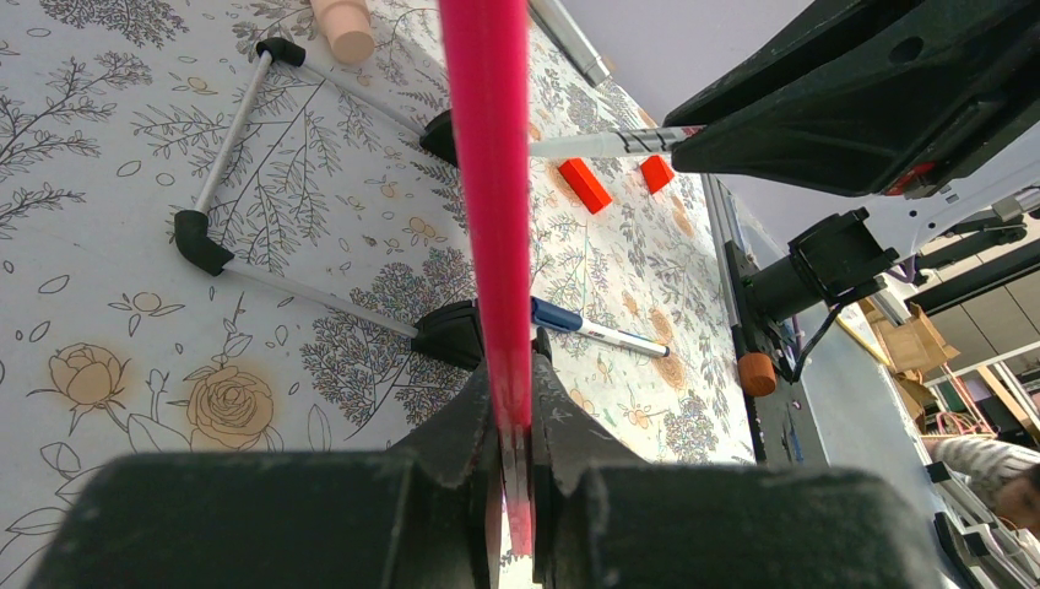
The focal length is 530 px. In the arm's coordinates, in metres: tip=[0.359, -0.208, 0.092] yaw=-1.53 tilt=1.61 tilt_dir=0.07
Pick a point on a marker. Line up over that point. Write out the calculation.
Marker: pixel (553, 318)
Going straight down, the gripper lands at: (373, 468)
Gap right in the picture ~ 0.090 m
Gap up in the picture ~ 0.118 m
Picture right, in the arm's axes = (cos(yaw), sin(yaw)) = (cos(-1.53), sin(-1.53)) = (0.041, -0.999)
Picture up, in the arm's axes = (-sin(yaw), cos(yaw)) = (0.999, 0.041)
Move = gap right * picture right + gap up * picture up = 0.090 * (0.041, -0.999) + 0.118 * (0.999, 0.041) = (0.122, -0.085) m
New position = tip + move = (0.359, -0.208) + (0.122, -0.085) = (0.481, -0.293) m
Length of the move = sqrt(0.122**2 + (-0.085)**2) = 0.149 m
Lined up already (within 0.02 m)? 0.149 >= 0.02, so no
